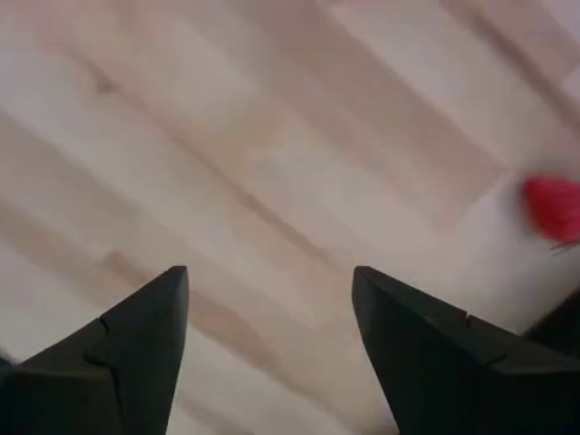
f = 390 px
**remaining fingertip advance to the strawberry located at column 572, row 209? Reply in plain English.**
It's 7.4 cm.

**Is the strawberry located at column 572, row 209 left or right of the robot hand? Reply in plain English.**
Hmm, right.

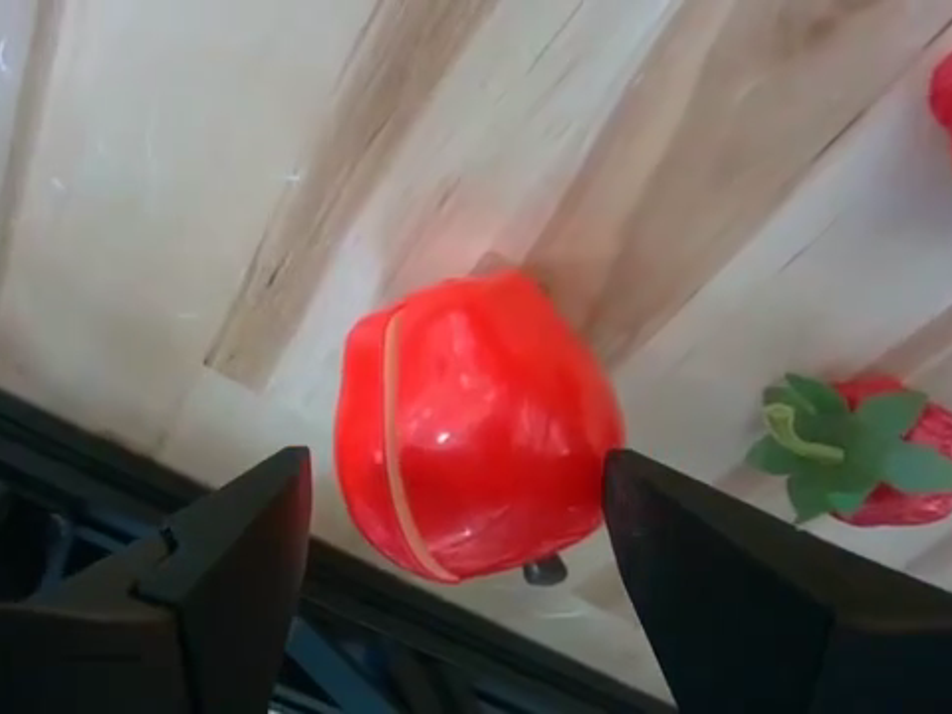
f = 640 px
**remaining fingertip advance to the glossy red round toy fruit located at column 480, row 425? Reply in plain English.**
It's 0.8 cm.

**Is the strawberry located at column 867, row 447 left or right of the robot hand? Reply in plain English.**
Hmm, right.

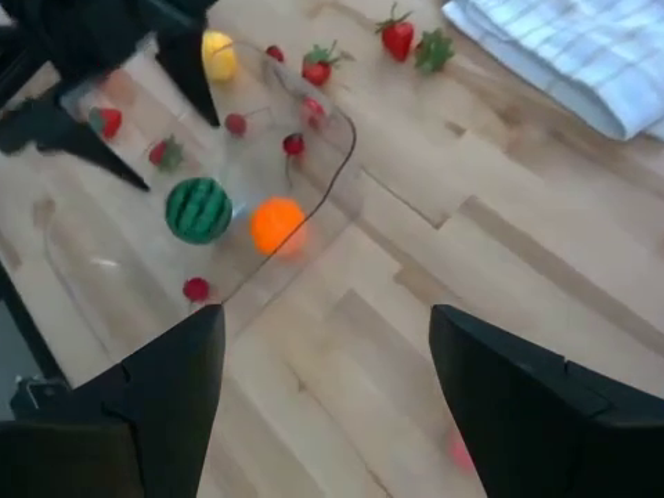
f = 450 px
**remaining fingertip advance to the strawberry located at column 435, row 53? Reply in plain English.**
It's 35.4 cm.

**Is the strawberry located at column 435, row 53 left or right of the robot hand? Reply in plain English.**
Hmm, right.

